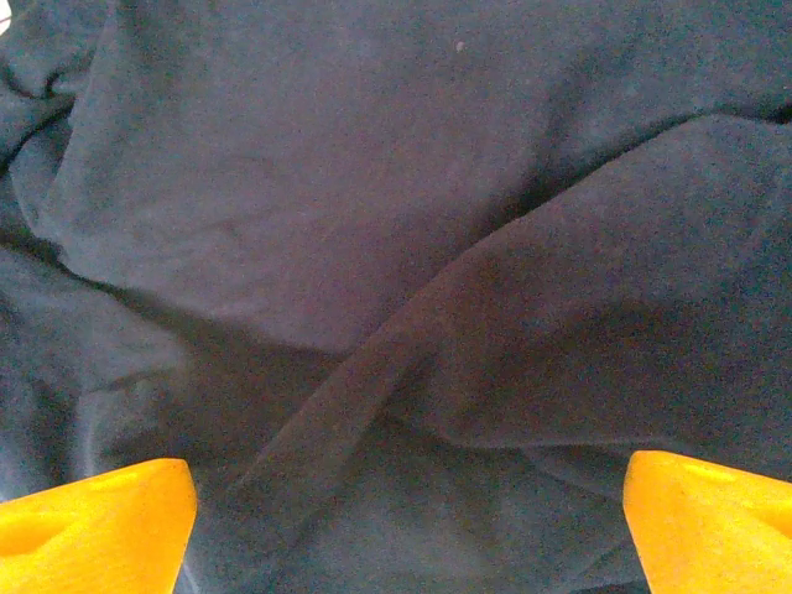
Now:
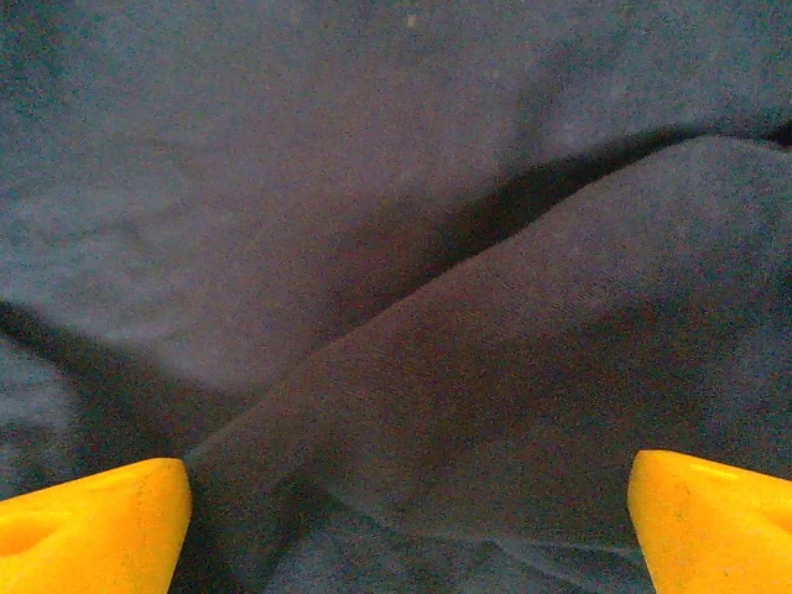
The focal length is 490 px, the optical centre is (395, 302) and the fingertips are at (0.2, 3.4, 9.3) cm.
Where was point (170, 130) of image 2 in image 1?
[262, 147]
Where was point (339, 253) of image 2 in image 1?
[397, 240]
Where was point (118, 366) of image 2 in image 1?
[221, 334]
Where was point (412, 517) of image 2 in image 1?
[469, 431]
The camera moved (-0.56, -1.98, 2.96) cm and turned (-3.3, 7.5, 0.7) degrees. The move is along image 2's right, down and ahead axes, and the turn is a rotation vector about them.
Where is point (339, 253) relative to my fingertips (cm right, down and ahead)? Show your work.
Same point in image 1: (397, 240)
Lens distortion: small
Corrected for the turn = (397, 240) rotated by (3.3, -7.5, -0.7) degrees = (331, 211)
Parallax in y = 211 − 253 = -42 px
Pixels from centre = 211 − 302 = -91 px
Depth = (focal length × move down − pixels from centre × move ahead) / parallax = (490 × (-1.98) − (-91) × 2.96) / (-42) = (-970.2 − (-269.36)) / (-42) = -700.84 / (-42) = 16.7 cm
Right of the camera = (x − centre x) × depth / focal length = (339 − 395) × 16.7 / 490 = -1.9 cm
Down from the camera = (y − centre y) × depth / focal length = (253 − 302) × 16.7 / 490 = -1.7 cm
From the fingertips = (right, down, depth) − fingertips = (-1.9, -1.7, 16.7) − (0.2, 3.4, 9.3) = (-2.1, -5.1, 7.4) cm
Is that point where the fingertips would close? no
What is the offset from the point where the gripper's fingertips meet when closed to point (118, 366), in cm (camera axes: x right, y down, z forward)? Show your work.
Same point in image 1: (221, 334)
Lens distortion: small
Corrected for the turn = (221, 334) rotated by (3.3, -7.5, -0.7) degrees = (146, 309)
Parallax in y = 309 − 366 = -57 px
Pixels from centre = 309 − 302 = 7 px
Depth = (focal length × move down − pixels from centre × move ahead) / parallax = (490 × (-1.98) − 7 × 2.96) / (-57) = (-970.2 − 20.72) / (-57) = -990.92 / (-57) = 17.4 cm
Right of the camera = (x − centre x) × depth / focal length = (118 − 395) × 17.4 / 490 = -9.8 cm
Down from the camera = (y − centre y) × depth / focal length = (366 − 302) × 17.4 / 490 = 2.3 cm
From the fingertips = (right, down, depth) − fingertips = (-9.8, 2.3, 17.4) − (0.2, 3.4, 9.3) = (-10.0, -1.1, 8.1) cm
Is that point where the fingertips would close? no
